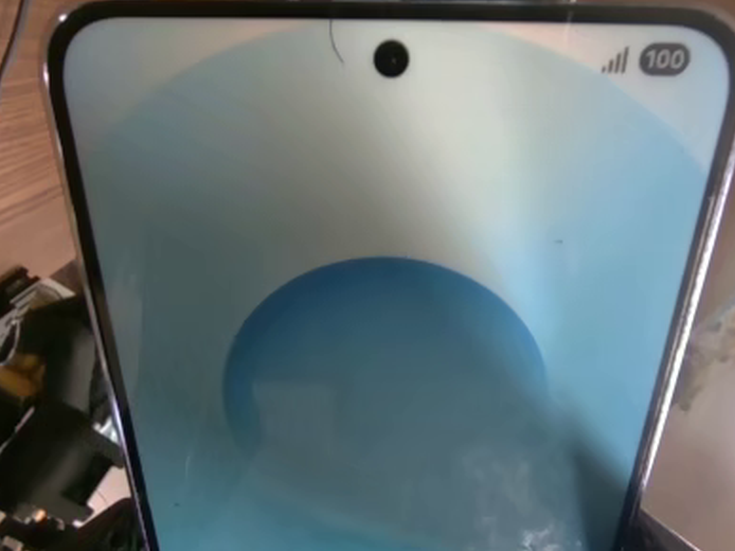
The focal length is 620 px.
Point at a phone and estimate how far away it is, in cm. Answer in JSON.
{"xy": [394, 182], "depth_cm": 6.6}
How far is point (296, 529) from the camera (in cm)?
8.6
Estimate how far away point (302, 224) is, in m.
0.068
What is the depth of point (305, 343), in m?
0.074
